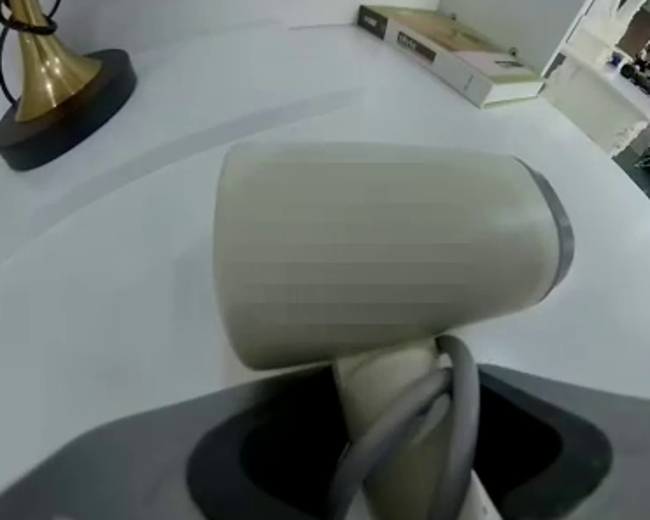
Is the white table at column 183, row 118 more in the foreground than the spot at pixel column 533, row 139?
Yes.

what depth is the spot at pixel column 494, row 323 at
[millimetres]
~117mm.

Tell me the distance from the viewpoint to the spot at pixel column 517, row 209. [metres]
~0.073m.

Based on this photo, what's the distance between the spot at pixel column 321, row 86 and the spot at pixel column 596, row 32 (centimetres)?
~115.9cm.

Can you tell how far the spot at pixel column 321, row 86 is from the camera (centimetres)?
~19.7cm.

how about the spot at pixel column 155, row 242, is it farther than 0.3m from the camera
No.

